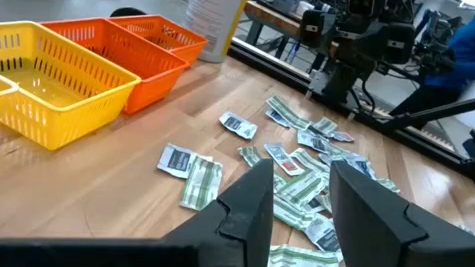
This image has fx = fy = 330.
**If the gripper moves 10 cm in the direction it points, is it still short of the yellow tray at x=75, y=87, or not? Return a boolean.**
True

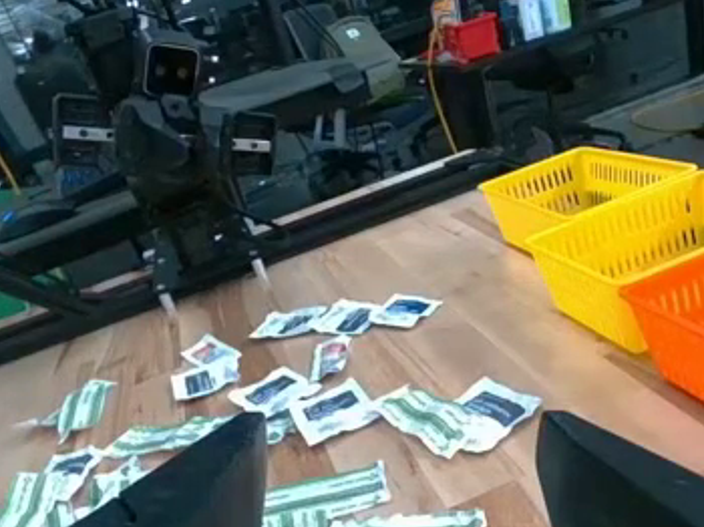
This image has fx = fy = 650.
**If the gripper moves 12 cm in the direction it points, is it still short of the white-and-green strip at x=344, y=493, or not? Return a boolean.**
True

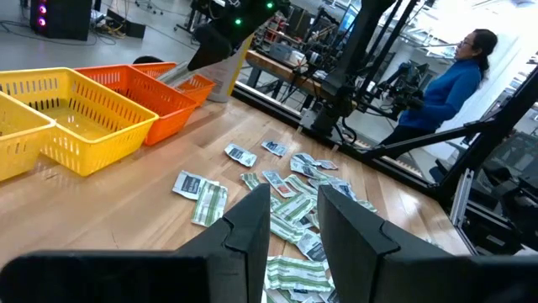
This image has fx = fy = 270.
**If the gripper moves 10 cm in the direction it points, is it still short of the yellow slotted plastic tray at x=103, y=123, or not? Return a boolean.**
True

